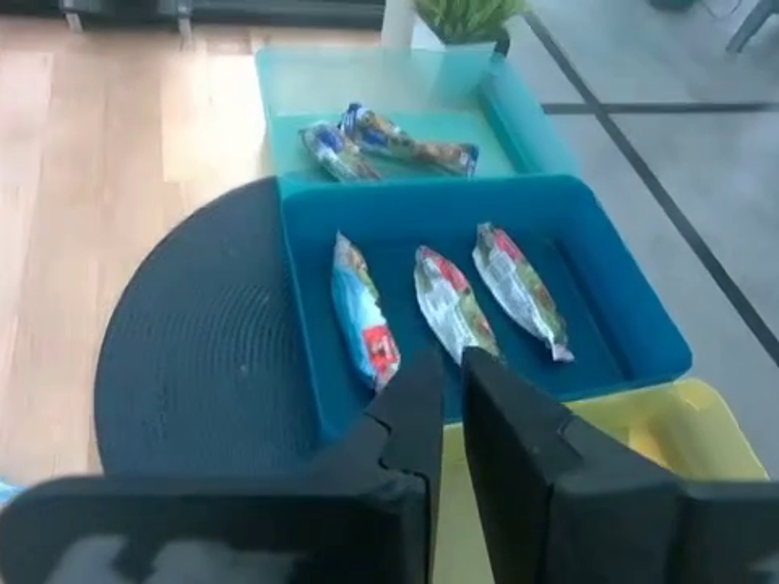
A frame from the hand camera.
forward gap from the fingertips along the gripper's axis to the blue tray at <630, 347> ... 0.274 m.
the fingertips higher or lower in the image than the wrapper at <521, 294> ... Lower.
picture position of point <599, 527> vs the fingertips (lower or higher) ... Lower.
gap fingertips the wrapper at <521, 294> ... 0.324 m.
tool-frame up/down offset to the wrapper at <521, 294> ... Down 0.096 m.
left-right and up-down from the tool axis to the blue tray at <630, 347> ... Right 0.171 m and down 0.133 m.
